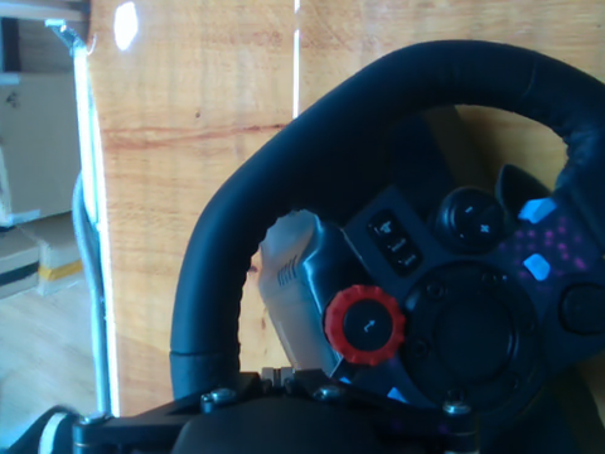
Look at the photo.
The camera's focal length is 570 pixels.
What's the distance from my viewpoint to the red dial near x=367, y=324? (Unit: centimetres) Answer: 27 centimetres
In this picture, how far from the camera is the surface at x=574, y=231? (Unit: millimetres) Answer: 274 millimetres
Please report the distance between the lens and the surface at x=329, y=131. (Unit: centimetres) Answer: 25 centimetres
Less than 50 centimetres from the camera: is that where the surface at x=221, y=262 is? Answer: yes
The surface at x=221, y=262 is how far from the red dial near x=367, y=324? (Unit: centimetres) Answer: 8 centimetres
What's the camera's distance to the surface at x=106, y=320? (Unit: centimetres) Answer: 67 centimetres
